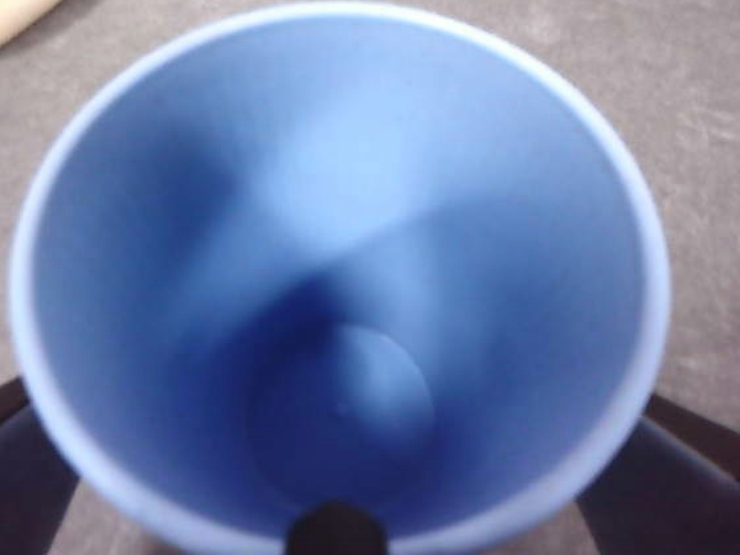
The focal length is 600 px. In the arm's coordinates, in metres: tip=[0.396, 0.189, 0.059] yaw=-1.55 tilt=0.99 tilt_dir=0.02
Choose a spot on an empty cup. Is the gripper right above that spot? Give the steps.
Empty cup: pixel (331, 262)
Where the gripper would land: (324, 392)
Error right in the picture ~ 0.000 m
Error up in the picture ~ 0.021 m
Picture right, in the arm's axes = (cos(yaw), sin(yaw)) = (cos(-1.55), sin(-1.55)) = (0.021, -1.000)
Picture up, in the arm's axes = (-sin(yaw), cos(yaw)) = (1.000, 0.021)
Move = error right * picture right + error up * picture up = 0.000 * (0.021, -1.000) + 0.021 * (1.000, 0.021) = (0.021, 0.000) m
New position = tip + move = (0.396, 0.189) + (0.021, 0.000) = (0.417, 0.189) m
Distance to move = sqrt(0.021**2 + 0.000**2) = 0.021 m
Lined up (within 0.02 m)? 0.021 >= 0.02, so no
